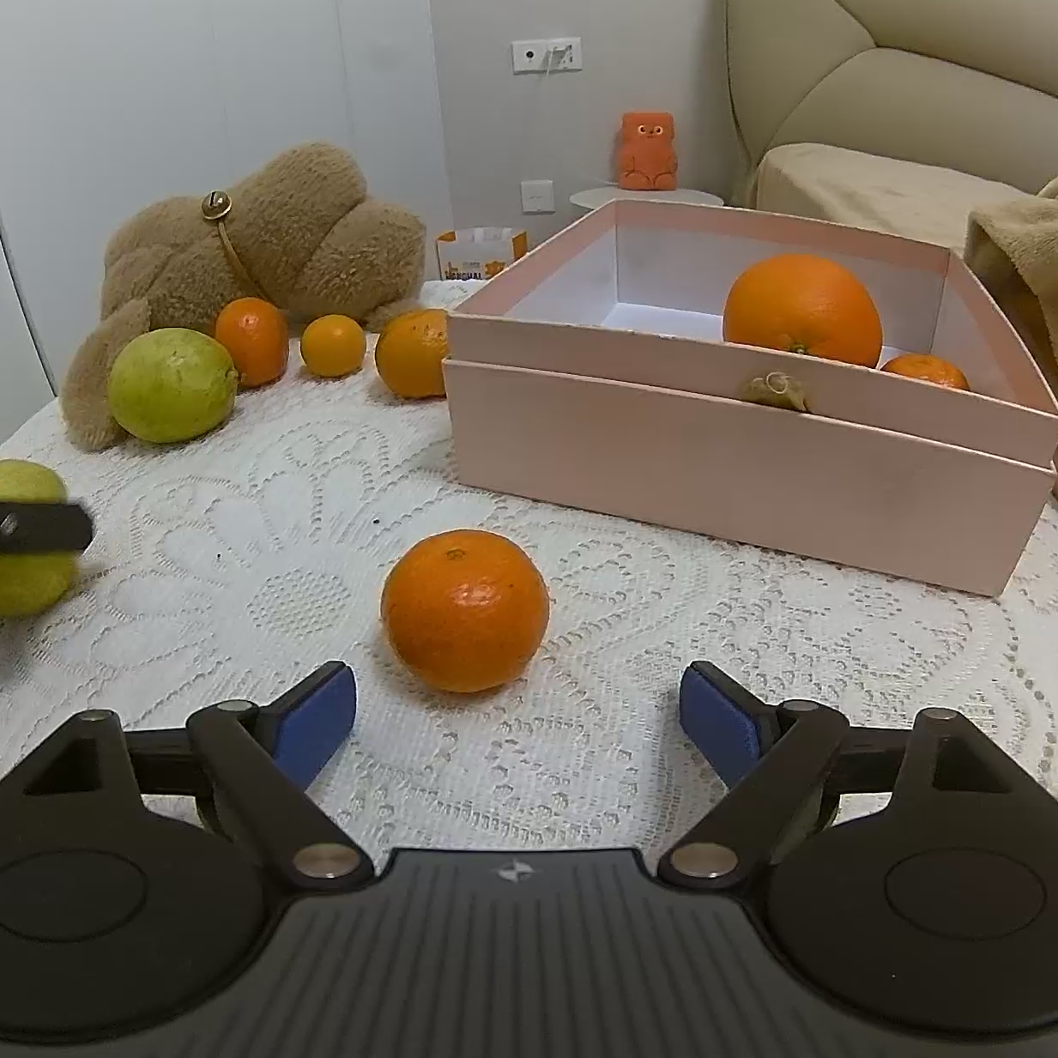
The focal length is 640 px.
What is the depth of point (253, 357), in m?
0.31
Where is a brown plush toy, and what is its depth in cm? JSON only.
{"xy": [300, 238], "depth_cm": 32.5}
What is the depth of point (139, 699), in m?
0.17
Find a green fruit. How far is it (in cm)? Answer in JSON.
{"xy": [172, 385], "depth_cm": 26.1}
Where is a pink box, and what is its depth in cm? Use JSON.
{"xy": [595, 382], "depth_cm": 18.8}
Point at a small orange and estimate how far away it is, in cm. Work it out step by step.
Location: (462, 607)
Endpoints: (388, 636), (545, 584)
Size in pixels = sqrt((545 - 388)^2 + (636 - 584)^2) = 165 px
Physical size: about 4.0 cm
Depth = focal length * physical size / size in pixels = 640 * 4.0 / 165 = 15.5 cm
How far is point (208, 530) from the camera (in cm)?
23.1
